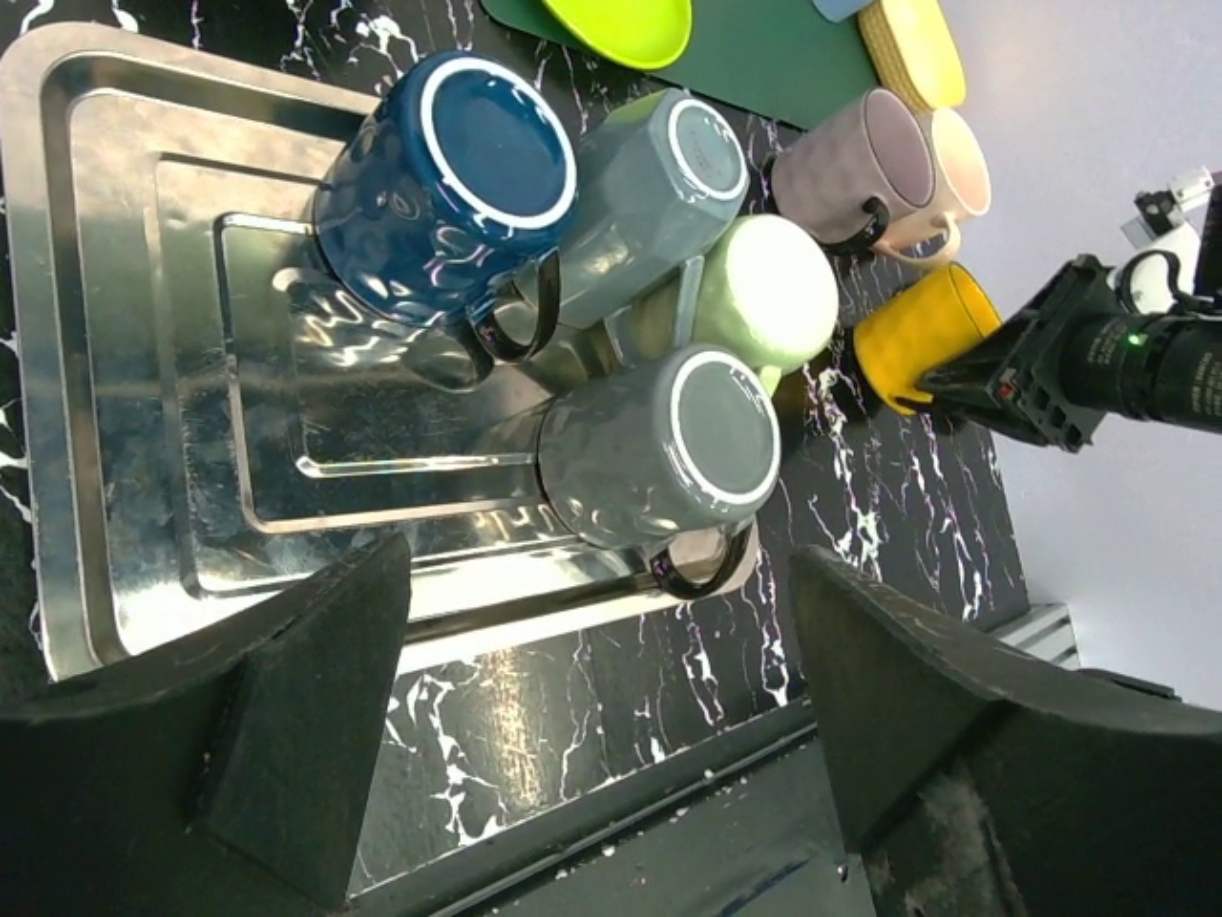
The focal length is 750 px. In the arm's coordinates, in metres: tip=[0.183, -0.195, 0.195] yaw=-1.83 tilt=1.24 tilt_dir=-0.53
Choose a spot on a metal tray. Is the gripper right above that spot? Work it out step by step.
Metal tray: pixel (231, 428)
Going straight down, the gripper lands at: (307, 614)
Error right in the image ~ -0.037 m
Error up in the image ~ 0.069 m
Image right, in the arm's axes = (cos(yaw), sin(yaw)) = (cos(-1.83), sin(-1.83)) = (-0.256, -0.967)
Image up, in the arm's axes = (-sin(yaw), cos(yaw)) = (0.967, -0.256)
Move = error right * image right + error up * image up = -0.037 * (-0.256, -0.967) + 0.069 * (0.967, -0.256) = (0.076, 0.018) m
New position = tip + move = (0.183, -0.195) + (0.076, 0.018) = (0.259, -0.177) m
Distance to move = sqrt(0.076**2 + 0.018**2) = 0.078 m
Lined up (within 0.02 m)? 0.078 >= 0.02, so no
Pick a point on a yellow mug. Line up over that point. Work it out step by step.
Yellow mug: pixel (930, 323)
Going straight down, the gripper lands at: (307, 614)
Error right in the image ~ 0.371 m
Error up in the image ~ 0.217 m
Image right, in the arm's axes = (cos(yaw), sin(yaw)) = (cos(-1.83), sin(-1.83)) = (-0.256, -0.967)
Image up, in the arm's axes = (-sin(yaw), cos(yaw)) = (0.967, -0.256)
Move = error right * image right + error up * image up = 0.371 * (-0.256, -0.967) + 0.217 * (0.967, -0.256) = (0.115, -0.414) m
New position = tip + move = (0.183, -0.195) + (0.115, -0.414) = (0.298, -0.609) m
Distance to move = sqrt(0.115**2 + (-0.414)**2) = 0.430 m
Lined up before moving (within 0.02 m)? 0.430 >= 0.02, so no
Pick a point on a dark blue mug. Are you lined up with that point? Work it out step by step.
Dark blue mug: pixel (451, 191)
Going straight down, the gripper lands at: (307, 614)
Error right in the image ~ 0.006 m
Error up in the image ~ 0.146 m
Image right, in the arm's axes = (cos(yaw), sin(yaw)) = (cos(-1.83), sin(-1.83)) = (-0.256, -0.967)
Image up, in the arm's axes = (-sin(yaw), cos(yaw)) = (0.967, -0.256)
Move = error right * image right + error up * image up = 0.006 * (-0.256, -0.967) + 0.146 * (0.967, -0.256) = (0.140, -0.043) m
New position = tip + move = (0.183, -0.195) + (0.140, -0.043) = (0.323, -0.238) m
Distance to move = sqrt(0.140**2 + (-0.043)**2) = 0.146 m
Lined up (within 0.02 m)? 0.146 >= 0.02, so no
